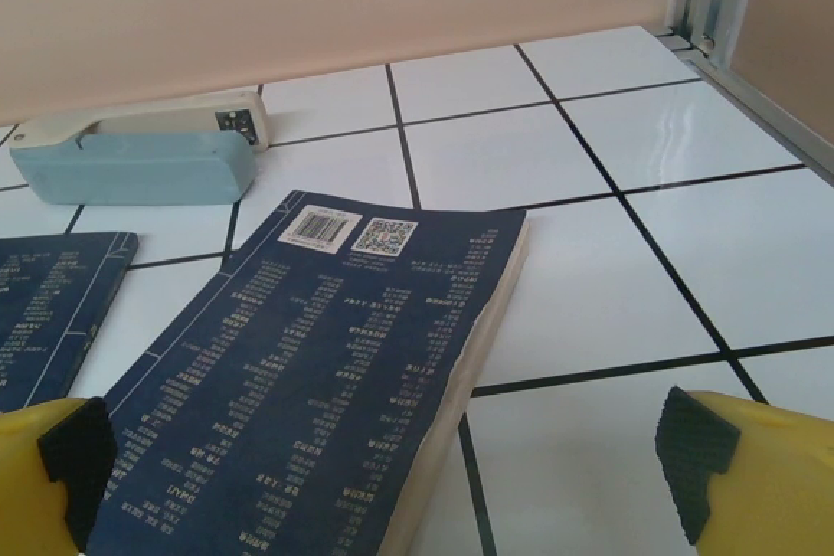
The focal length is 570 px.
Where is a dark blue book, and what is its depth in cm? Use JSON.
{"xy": [329, 368], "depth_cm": 21.4}
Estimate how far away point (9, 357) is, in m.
0.24
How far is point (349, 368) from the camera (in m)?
0.21
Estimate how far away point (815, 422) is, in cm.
7.5
